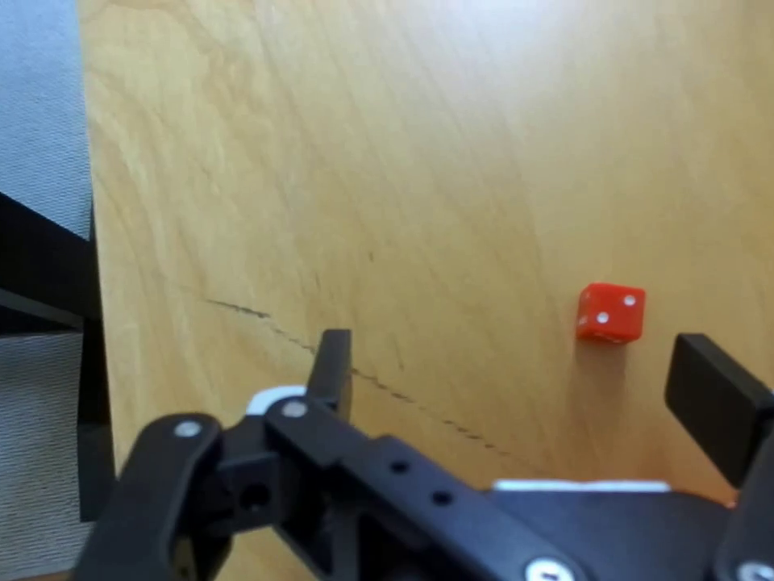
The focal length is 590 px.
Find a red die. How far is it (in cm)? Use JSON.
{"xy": [611, 314], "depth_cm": 17.0}
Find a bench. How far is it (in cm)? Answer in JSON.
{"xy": [395, 202], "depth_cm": 19.6}
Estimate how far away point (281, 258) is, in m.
0.193
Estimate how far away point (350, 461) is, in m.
0.092
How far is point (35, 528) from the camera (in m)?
0.925
